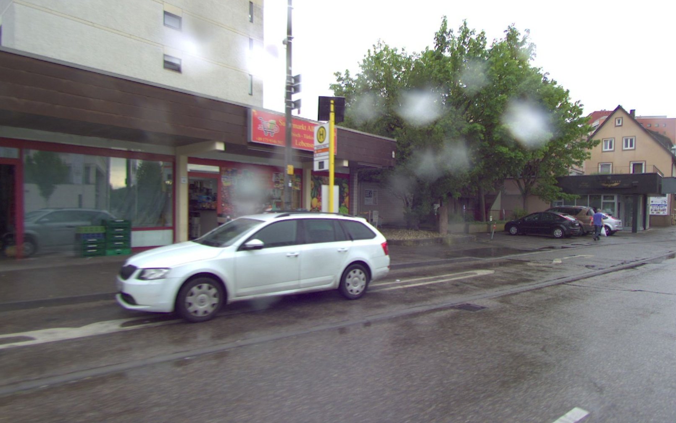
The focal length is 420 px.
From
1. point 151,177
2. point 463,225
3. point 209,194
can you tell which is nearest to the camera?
point 151,177

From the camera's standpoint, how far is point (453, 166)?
56.0ft

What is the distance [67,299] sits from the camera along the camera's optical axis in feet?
21.4

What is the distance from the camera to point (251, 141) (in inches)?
467

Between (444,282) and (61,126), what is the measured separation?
30.4 ft

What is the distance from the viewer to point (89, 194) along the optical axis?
11.1 metres

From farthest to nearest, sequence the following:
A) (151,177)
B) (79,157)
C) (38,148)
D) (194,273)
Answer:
(151,177) → (79,157) → (38,148) → (194,273)

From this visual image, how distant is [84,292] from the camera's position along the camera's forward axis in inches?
264

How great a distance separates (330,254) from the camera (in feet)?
23.0

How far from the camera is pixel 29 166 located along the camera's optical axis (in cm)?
1018

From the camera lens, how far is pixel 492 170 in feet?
88.6

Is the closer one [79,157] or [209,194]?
[79,157]

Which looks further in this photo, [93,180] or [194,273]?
[93,180]

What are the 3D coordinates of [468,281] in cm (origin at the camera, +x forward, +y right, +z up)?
(922, 293, -152)

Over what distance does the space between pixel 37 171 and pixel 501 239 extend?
18084 millimetres

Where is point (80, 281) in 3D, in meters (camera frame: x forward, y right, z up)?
(7.43, -4.46, -1.17)

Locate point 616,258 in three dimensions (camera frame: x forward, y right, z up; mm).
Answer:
(14305, 9848, -1598)

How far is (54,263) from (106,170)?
288 centimetres

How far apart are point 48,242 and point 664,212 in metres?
51.8

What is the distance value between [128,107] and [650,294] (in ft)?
38.1

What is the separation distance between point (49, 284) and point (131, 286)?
100 inches

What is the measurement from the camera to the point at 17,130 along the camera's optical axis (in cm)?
995

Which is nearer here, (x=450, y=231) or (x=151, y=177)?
(x=151, y=177)
